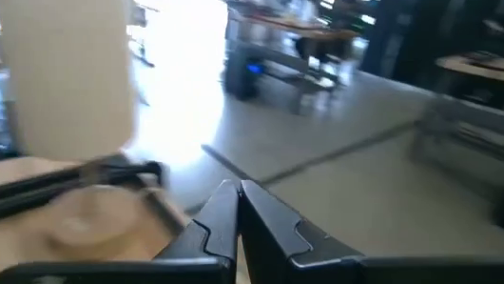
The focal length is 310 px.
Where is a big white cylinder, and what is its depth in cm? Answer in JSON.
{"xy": [60, 10], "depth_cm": 29.5}
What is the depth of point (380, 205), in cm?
199.9
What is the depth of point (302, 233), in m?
0.068
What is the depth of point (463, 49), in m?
3.799
